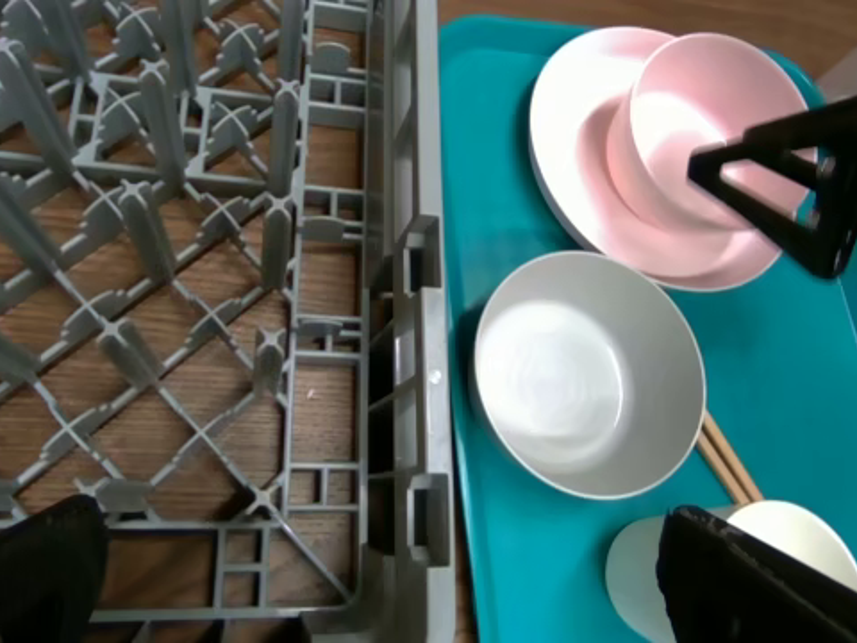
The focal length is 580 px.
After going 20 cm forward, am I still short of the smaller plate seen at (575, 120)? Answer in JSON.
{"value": true}
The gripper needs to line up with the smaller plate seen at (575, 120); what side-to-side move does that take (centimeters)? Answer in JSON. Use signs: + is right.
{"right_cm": 12.2}
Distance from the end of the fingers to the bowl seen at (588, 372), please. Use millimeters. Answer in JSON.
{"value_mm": 253}
